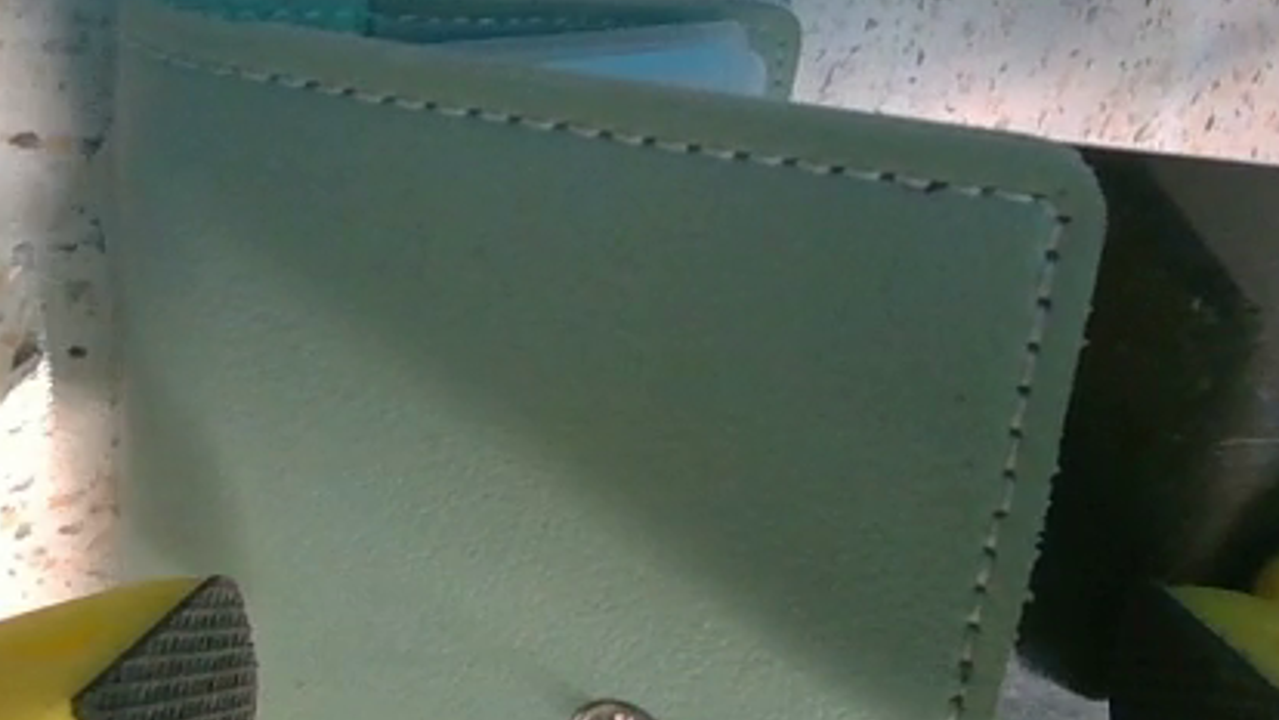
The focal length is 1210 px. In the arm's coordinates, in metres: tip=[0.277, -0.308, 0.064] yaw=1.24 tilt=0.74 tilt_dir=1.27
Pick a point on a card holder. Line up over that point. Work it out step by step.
Card holder: pixel (607, 421)
Going straight down, the gripper lands at: (680, 644)
Gap right in the image ≈ -0.002 m
Gap up in the image ≈ 0.019 m
Image right, in the arm's axes = (cos(yaw), sin(yaw)) = (cos(1.24), sin(1.24)) = (0.325, 0.946)
Image up, in the arm's axes = (-sin(yaw), cos(yaw)) = (-0.946, 0.325)
Move = gap right × image right + gap up × image up = -0.002 × (0.325, 0.946) + 0.019 × (-0.946, 0.325) = (-0.019, 0.004) m
Goal = tip + move = (0.277, -0.308) + (-0.019, 0.004) = (0.258, -0.304) m
Length of the move = √((-0.019)² + 0.004²) = 0.019 m
Lined up before the move (within 0.02 m)? 0.019 < 0.02, so yes
